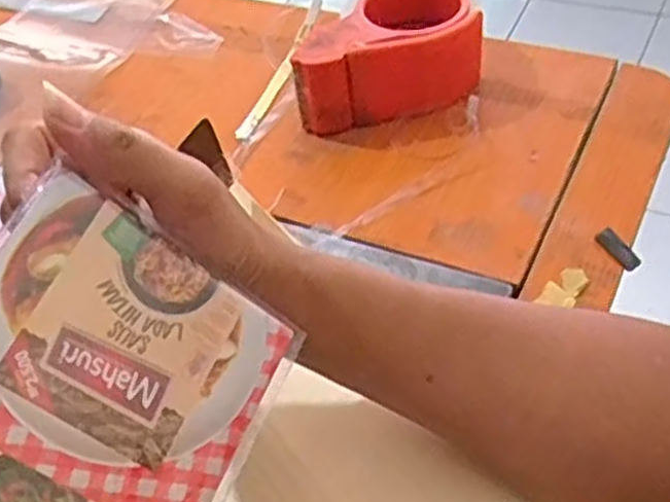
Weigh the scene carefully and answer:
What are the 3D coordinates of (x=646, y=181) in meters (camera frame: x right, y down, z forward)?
(0.203, -0.045, 0.541)

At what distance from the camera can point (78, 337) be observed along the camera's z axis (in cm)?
31.4

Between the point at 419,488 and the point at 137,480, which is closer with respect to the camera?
the point at 137,480

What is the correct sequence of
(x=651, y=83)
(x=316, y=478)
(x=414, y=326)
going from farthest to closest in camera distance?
(x=651, y=83) > (x=316, y=478) > (x=414, y=326)

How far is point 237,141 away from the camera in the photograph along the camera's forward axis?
0.606 meters

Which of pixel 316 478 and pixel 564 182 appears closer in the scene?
pixel 316 478

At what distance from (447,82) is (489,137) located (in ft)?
0.159

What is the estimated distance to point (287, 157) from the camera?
0.589 m

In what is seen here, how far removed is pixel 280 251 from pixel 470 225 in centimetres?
18.7

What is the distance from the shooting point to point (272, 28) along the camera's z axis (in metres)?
0.693

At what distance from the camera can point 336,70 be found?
0.560 meters

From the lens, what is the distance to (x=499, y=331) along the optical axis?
0.380m

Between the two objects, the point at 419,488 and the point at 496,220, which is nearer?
the point at 419,488

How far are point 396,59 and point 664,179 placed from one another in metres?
1.211

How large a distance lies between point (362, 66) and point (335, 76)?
0.066ft

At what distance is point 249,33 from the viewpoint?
27.46 inches

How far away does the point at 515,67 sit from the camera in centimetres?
61.6

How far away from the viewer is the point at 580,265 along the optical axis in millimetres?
495

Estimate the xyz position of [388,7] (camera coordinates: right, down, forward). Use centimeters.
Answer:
(3.9, -17.7, 60.6)

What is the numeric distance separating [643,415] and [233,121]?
0.376 metres

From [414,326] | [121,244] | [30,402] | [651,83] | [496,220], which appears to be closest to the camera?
[30,402]

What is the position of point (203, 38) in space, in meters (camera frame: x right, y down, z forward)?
(-0.112, -0.180, 0.702)

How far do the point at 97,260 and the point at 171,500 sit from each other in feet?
0.326
